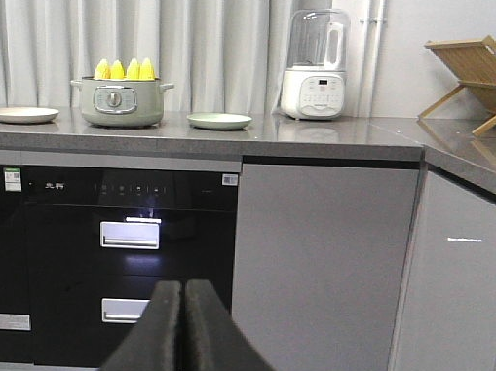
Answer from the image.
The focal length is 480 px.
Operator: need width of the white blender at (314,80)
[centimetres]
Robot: Approximately 20.8 cm.
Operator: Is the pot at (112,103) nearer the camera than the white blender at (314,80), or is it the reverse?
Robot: The pot.
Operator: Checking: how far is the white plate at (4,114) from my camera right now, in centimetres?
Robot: Approximately 141.6 cm.
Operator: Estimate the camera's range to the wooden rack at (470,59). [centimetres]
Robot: Approximately 151.0 cm.
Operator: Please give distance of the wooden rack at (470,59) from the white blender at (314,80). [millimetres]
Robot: Approximately 465 mm.
